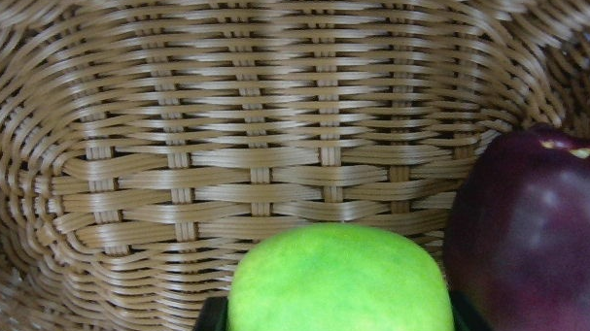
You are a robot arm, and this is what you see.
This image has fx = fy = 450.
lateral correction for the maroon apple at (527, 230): right
